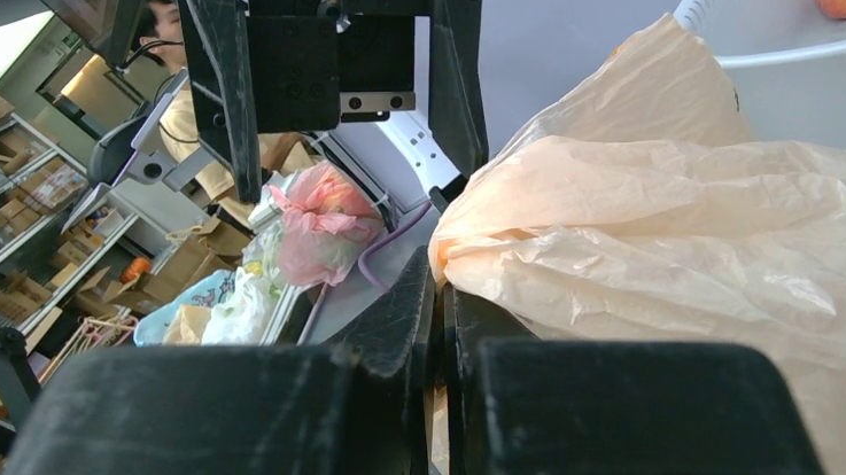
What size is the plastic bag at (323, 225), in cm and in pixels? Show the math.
True span ≈ 17.3 cm
Edges: (279, 249), (367, 202)
Span in the image = √((367 - 279)² + (249 - 202)²) = 100 px
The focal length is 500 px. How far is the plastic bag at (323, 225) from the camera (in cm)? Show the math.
Depth = focal length × true span / span in the image = 500 × 17.3 / 100 = 86.5 cm
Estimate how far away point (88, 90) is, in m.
3.905
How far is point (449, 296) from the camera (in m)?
0.105
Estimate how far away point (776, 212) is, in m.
0.123
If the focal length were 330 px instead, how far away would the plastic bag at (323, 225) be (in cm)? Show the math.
Depth = focal length × true span / span in the image = 330 × 17.3 / 100 = 57.1 cm
